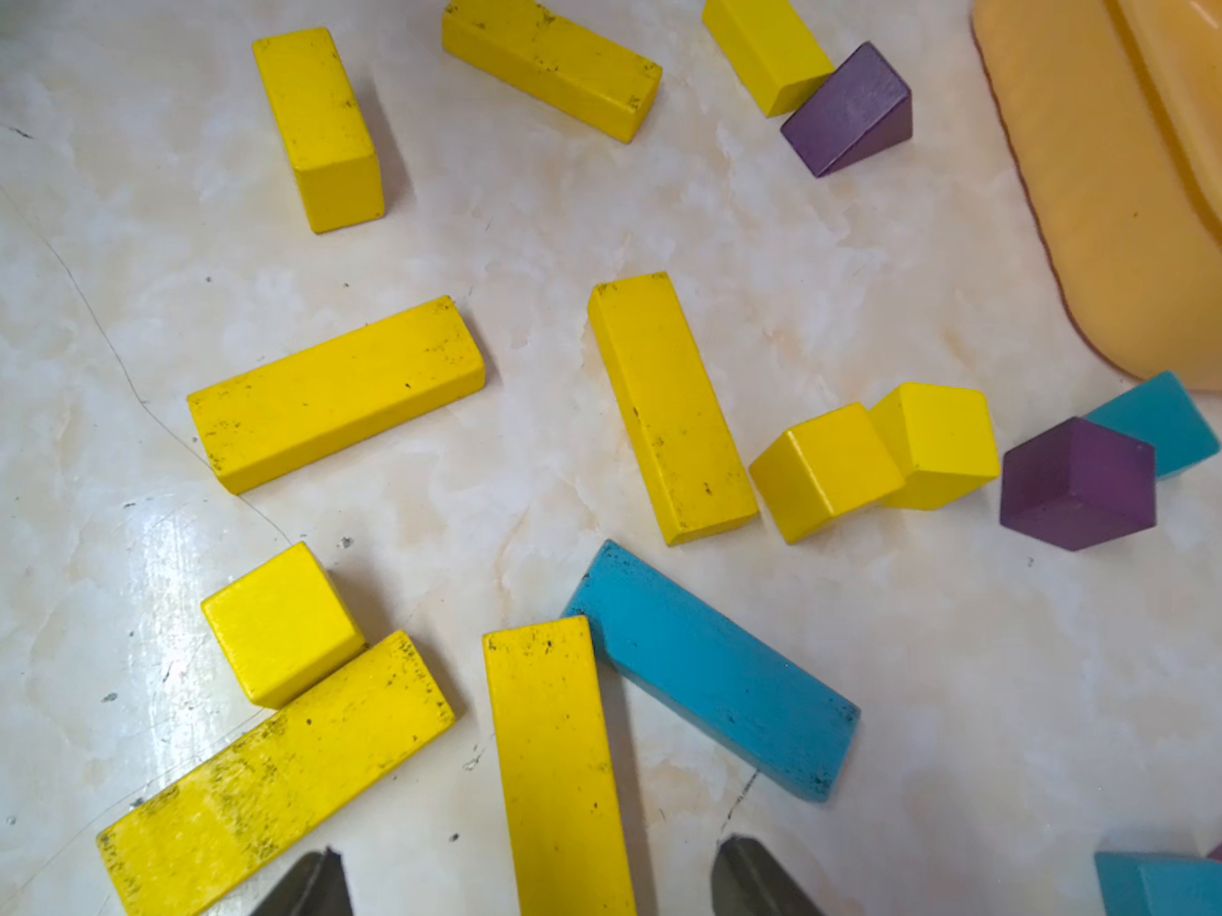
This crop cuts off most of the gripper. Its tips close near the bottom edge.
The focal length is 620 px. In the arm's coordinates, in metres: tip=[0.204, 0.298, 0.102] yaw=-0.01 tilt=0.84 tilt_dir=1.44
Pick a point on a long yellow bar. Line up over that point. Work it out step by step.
Long yellow bar: pixel (554, 763)
Where the gripper would land: (493, 837)
Offset right in the image ≈ 0.014 m
Offset up in the image ≈ 0.018 m
Image right, in the arm's axes = (cos(yaw), sin(yaw)) = (cos(-0.01), sin(-0.01)) = (1.000, -0.010)
Image up, in the arm's axes = (-sin(yaw), cos(yaw)) = (0.010, 1.000)
Move = offset right × image right + offset up × image up = 0.014 × (1.000, -0.010) + 0.018 × (0.010, 1.000) = (0.014, 0.018) m
Target = tip + move = (0.204, 0.298) + (0.014, 0.018) = (0.218, 0.316) m
Length of the move = √(0.014² + 0.018²) = 0.023 m
Already lined up (within 0.02 m)? 0.023 ≥ 0.02, so no
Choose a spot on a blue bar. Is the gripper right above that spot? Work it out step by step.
Blue bar: pixel (713, 669)
Where the gripper would land: (493, 837)
Offset right in the image ≈ 0.063 m
Offset up in the image ≈ 0.044 m
Image right, in the arm's axes = (cos(yaw), sin(yaw)) = (cos(-0.01), sin(-0.01)) = (1.000, -0.010)
Image up, in the arm's axes = (-sin(yaw), cos(yaw)) = (0.010, 1.000)
Move = offset right × image right + offset up × image up = 0.063 × (1.000, -0.010) + 0.044 × (0.010, 1.000) = (0.063, 0.043) m
Target = tip + move = (0.204, 0.298) + (0.063, 0.043) = (0.267, 0.341) m
Length of the move = √(0.063² + 0.043²) = 0.076 m
Lined up (within 0.02 m)? 0.076 ≥ 0.02, so no
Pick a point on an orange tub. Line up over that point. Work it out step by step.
Orange tub: pixel (1161, 287)
Where the gripper would land: (493, 837)
Offset right in the image ≈ 0.228 m
Offset up in the image ≈ 0.167 m
Image right, in the arm's axes = (cos(yaw), sin(yaw)) = (cos(-0.01), sin(-0.01)) = (1.000, -0.010)
Image up, in the arm's axes = (-sin(yaw), cos(yaw)) = (0.010, 1.000)
Move = offset right × image right + offset up × image up = 0.228 × (1.000, -0.010) + 0.167 × (0.010, 1.000) = (0.230, 0.165) m
Target = tip + move = (0.204, 0.298) + (0.230, 0.165) = (0.434, 0.463) m
Length of the move = √(0.230² + 0.165²) = 0.283 m
Already lined up (within 0.02 m)? 0.283 ≥ 0.02, so no
